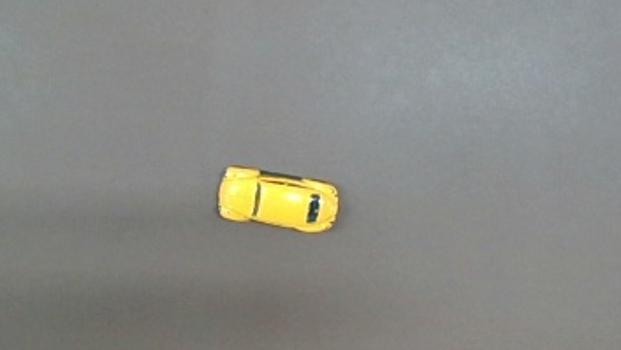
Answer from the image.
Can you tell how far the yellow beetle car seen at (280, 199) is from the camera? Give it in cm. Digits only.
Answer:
58.3
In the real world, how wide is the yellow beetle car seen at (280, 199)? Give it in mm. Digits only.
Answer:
43
